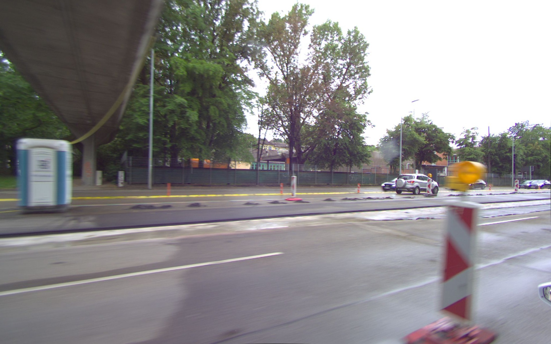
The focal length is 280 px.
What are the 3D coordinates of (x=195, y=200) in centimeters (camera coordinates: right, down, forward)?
(-376, 115, 1294)

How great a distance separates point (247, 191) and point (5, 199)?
12087 millimetres

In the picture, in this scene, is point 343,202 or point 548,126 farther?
point 548,126

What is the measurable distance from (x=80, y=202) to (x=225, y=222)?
281 inches

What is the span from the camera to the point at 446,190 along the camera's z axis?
819 inches

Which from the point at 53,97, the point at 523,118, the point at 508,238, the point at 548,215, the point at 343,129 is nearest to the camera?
the point at 508,238

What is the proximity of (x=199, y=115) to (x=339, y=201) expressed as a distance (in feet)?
55.6

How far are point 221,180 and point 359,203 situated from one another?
1690 cm

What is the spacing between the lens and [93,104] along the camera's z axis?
15.5 m

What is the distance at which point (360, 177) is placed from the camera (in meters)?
36.8

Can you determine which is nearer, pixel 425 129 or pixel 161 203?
pixel 161 203

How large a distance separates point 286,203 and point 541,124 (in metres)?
83.4

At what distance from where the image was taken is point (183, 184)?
24.5 m

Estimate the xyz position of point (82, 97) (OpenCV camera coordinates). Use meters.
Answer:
(-9.66, -3.67, 14.01)

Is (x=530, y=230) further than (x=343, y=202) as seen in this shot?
No

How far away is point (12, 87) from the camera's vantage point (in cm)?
2204

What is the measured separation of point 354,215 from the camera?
33.0 ft

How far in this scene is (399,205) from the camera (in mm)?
13285

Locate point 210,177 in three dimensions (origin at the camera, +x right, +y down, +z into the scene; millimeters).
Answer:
(-6337, 318, 26785)

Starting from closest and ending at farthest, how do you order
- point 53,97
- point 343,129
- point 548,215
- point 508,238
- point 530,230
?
point 508,238 → point 530,230 → point 548,215 → point 53,97 → point 343,129

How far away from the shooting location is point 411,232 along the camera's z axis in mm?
7237

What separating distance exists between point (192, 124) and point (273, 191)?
8715mm

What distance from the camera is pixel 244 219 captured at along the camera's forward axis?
8.86m
